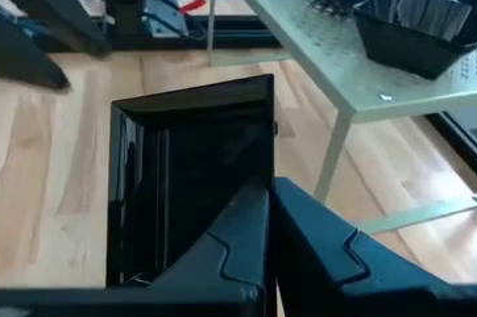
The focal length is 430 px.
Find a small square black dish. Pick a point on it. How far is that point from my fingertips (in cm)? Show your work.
Where the fingertips would meet: pixel (277, 200), depth ≈ 10.9 cm
Small square black dish: pixel (420, 17), depth ≈ 36.8 cm
Forward = object depth - fingertip depth = 36.8 - 10.9 = 25.9 cm
Right of the fingertips ≈ 14.9 cm
Down from the fingertips ≈ -11.3 cm
Straight-line distance = √(forward² + right² + down²) = √(25.9² + 14.9² + (-11.3)²) = 31.9 cm
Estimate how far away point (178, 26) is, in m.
0.616
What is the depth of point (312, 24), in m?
0.372
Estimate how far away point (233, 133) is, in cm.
12.2
